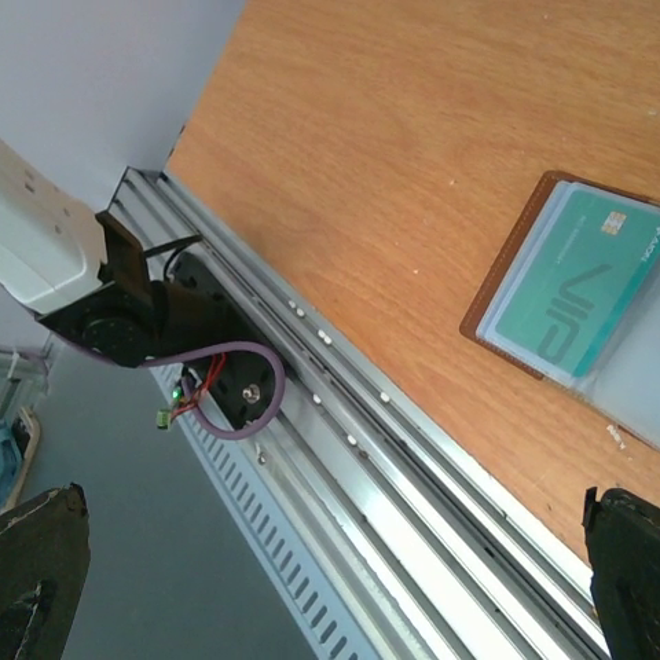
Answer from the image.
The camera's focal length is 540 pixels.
Express the teal credit card's location in a fingertip-centered frame whose axes match the camera (x forward, y right, z up). Units: inches. (6.7, 5.3, 3.0)
